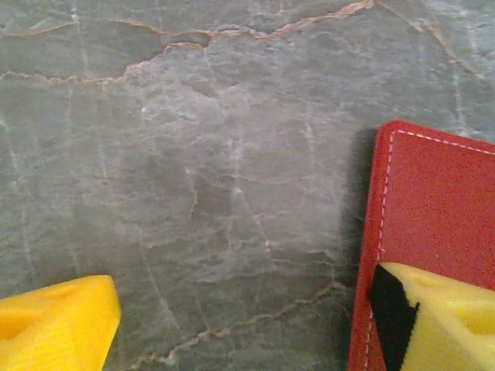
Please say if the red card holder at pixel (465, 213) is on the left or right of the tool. Right.
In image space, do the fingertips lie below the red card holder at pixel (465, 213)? Yes.
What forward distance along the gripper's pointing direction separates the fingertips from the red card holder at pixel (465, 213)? 0.018m.
